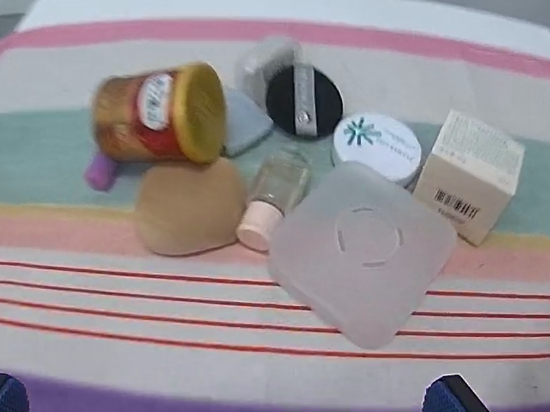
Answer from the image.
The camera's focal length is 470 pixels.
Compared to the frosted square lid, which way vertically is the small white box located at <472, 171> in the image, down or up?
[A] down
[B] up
B
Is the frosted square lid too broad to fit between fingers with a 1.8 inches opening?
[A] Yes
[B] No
A
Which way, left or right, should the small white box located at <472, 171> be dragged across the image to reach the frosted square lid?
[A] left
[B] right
A
